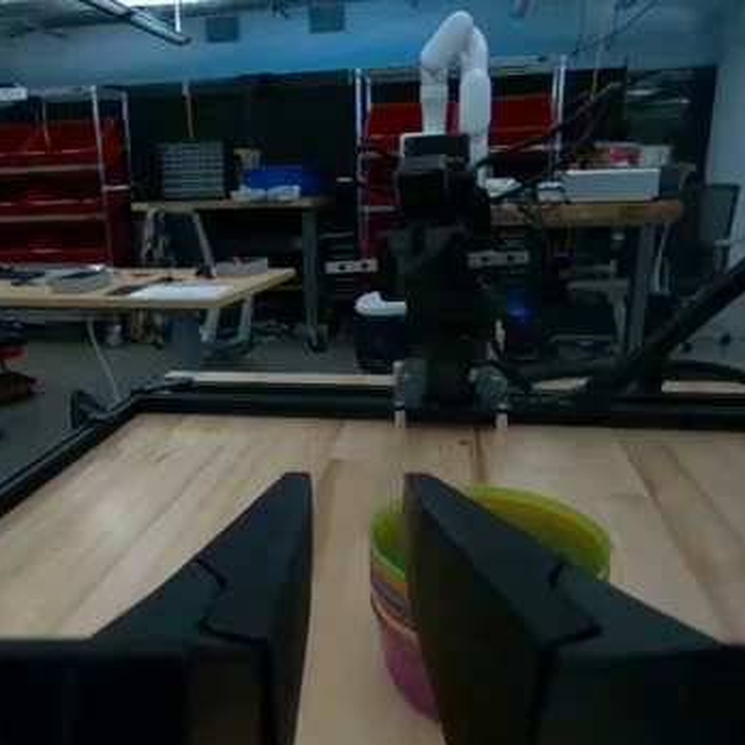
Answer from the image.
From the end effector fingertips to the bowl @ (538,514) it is 29.9 centimetres.
